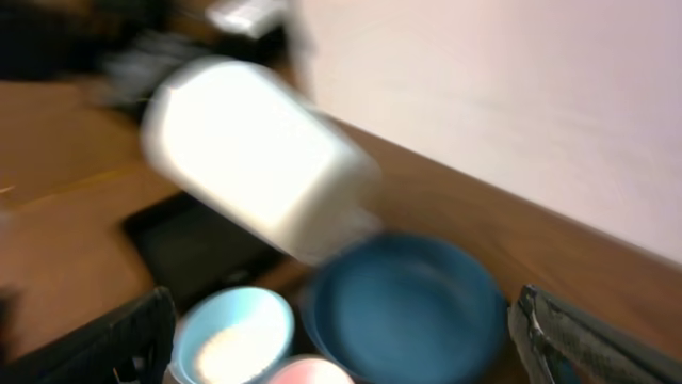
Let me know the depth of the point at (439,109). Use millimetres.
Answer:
The camera sees the point at (439,109) at a depth of 630 mm.
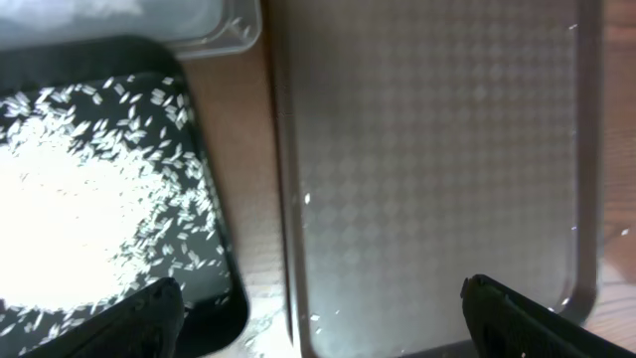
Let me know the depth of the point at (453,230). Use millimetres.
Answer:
The camera sees the point at (453,230) at a depth of 278 mm.
